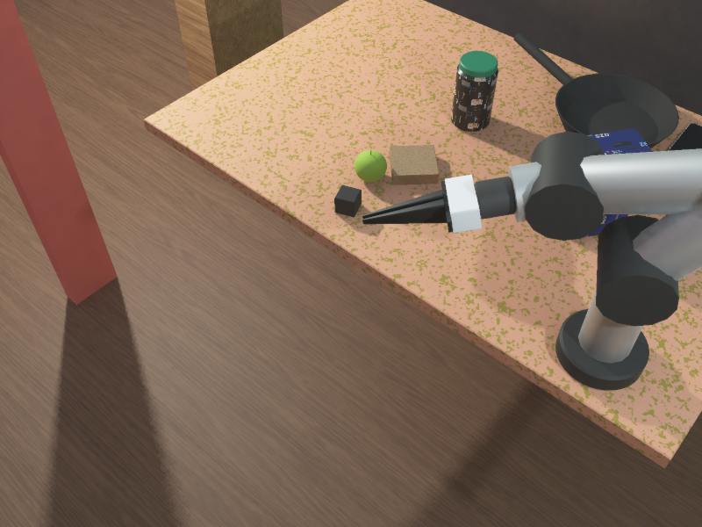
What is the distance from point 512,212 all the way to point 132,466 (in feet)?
4.184

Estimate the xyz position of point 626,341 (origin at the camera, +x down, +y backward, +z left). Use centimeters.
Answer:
(10.9, -101.3, -38.6)

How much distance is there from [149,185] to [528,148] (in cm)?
150.6

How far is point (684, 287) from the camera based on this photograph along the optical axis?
119.1 centimetres

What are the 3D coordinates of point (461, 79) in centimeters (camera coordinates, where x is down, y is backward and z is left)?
(-35.3, -138.5, -21.1)

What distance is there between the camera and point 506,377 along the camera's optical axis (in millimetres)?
1984

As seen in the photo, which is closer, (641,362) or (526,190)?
(526,190)

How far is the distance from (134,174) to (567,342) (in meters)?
1.878

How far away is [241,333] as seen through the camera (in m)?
2.086

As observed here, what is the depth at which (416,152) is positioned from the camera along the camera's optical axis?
138.5 centimetres

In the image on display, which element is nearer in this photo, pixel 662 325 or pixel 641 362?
pixel 641 362

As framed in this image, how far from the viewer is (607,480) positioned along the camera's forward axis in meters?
1.785

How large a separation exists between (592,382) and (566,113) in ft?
2.179

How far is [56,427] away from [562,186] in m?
1.519

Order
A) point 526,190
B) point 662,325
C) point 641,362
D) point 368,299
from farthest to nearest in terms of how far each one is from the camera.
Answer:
1. point 368,299
2. point 662,325
3. point 641,362
4. point 526,190

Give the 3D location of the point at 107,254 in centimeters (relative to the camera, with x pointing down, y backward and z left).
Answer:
(-2.7, -214.6, 72.4)

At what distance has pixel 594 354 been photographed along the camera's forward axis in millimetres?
1051

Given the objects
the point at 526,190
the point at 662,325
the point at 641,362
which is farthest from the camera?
the point at 662,325

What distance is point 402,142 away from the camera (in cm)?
144.2

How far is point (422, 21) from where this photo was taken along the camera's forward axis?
5.732ft

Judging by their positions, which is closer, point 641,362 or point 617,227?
point 617,227

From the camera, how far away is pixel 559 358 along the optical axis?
108.9 cm

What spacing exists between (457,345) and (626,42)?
35.53 inches
